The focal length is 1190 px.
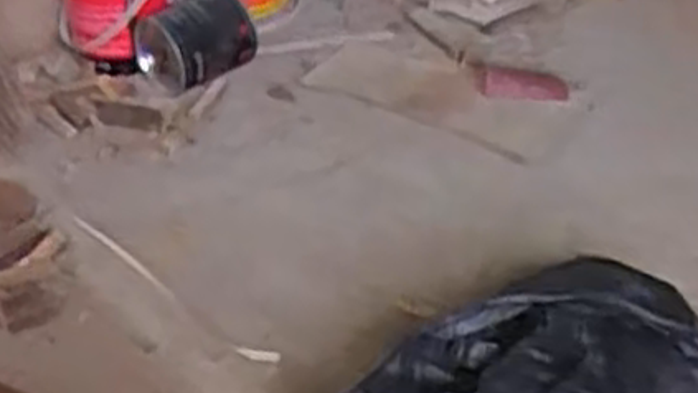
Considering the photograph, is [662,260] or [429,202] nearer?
[662,260]

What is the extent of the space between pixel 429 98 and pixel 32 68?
561 mm

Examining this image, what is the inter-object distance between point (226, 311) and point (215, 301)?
21mm

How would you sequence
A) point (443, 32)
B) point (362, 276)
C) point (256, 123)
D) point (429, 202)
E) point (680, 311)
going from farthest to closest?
point (443, 32)
point (256, 123)
point (429, 202)
point (362, 276)
point (680, 311)

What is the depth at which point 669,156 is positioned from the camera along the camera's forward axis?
1.354 metres

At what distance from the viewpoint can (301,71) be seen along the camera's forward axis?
1.532m

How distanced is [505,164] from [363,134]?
6.76 inches

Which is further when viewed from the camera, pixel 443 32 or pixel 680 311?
pixel 443 32

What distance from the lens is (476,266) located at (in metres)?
1.165

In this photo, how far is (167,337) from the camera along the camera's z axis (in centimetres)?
117.2

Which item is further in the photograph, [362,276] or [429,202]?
[429,202]

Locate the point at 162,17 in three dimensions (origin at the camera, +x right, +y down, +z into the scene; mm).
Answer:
(-239, -229, 1502)

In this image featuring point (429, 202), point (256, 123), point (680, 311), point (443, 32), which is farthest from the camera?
point (443, 32)

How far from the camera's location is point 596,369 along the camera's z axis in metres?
1.040

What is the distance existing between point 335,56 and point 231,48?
13.7 centimetres

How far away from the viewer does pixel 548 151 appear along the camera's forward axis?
1.363m

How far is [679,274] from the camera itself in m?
1.164

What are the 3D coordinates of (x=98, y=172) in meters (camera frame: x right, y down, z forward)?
(-0.287, -0.027, 1.345)

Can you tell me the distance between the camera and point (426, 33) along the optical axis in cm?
167.3

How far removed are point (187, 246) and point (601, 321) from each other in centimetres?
43.3

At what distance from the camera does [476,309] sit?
1021mm

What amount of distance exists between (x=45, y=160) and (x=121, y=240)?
0.197 m

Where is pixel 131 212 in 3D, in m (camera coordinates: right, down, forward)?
(-0.236, 0.017, 1.278)
